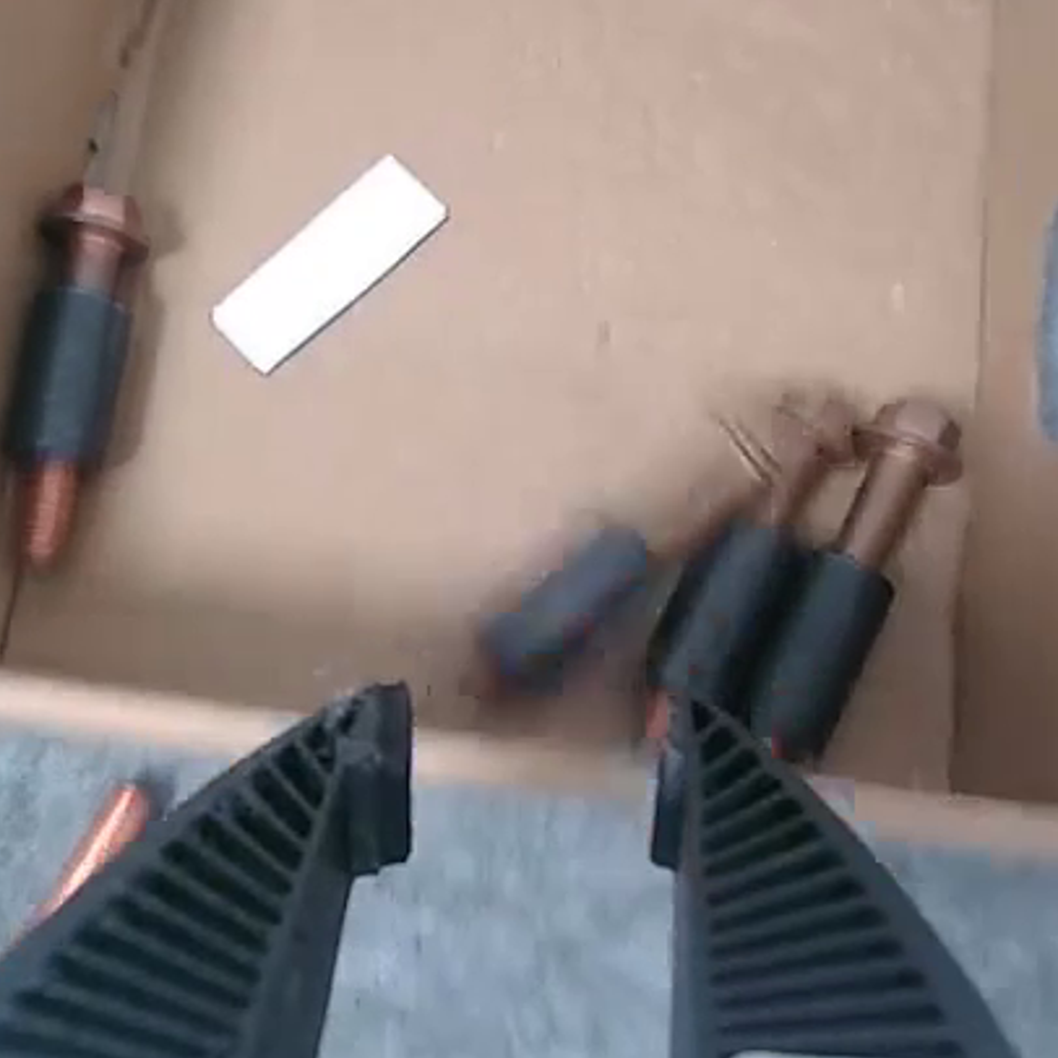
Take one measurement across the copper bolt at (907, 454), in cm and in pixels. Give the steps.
True size ≈ 3.0 cm
Endpoints: (839, 535), (945, 410)
Apparent size = sqrt((945 - 839)^2 + (535 - 410)^2) = 164 px
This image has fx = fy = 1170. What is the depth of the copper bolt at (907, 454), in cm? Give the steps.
Depth = focal length * true size / apparent size = 1170 * 3.0 / 164 = 21.4 cm
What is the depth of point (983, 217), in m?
0.24
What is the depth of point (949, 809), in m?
0.15
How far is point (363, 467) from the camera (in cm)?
23.4
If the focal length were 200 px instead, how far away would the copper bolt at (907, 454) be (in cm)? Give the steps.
Depth = focal length * true size / apparent size = 200 * 3.0 / 164 = 3.7 cm
